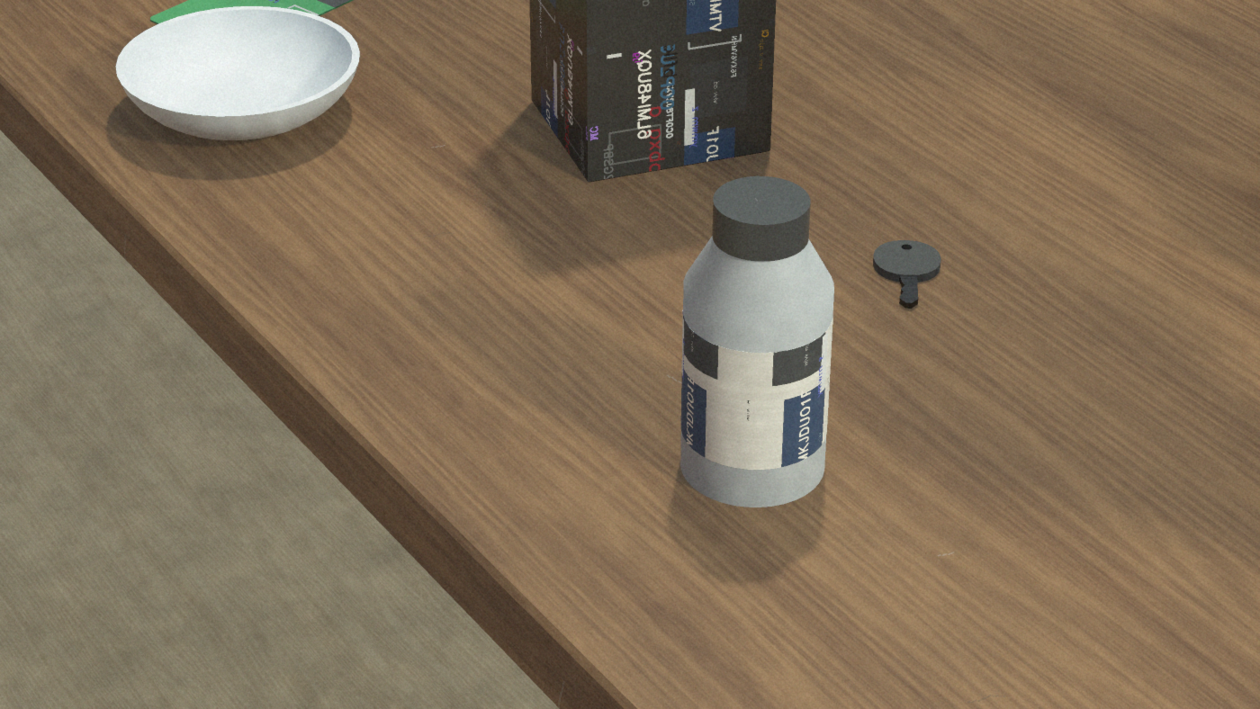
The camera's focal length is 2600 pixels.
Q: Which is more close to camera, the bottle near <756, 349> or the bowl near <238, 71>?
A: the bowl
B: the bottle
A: B
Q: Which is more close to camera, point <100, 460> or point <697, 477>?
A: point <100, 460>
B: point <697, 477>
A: B
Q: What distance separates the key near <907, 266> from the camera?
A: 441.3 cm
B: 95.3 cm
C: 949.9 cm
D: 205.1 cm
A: B
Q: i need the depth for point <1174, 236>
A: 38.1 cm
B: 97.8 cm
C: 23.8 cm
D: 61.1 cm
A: B
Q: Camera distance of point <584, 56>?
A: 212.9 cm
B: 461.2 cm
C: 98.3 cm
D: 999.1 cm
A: C
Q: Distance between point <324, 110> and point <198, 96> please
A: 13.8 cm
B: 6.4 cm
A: B
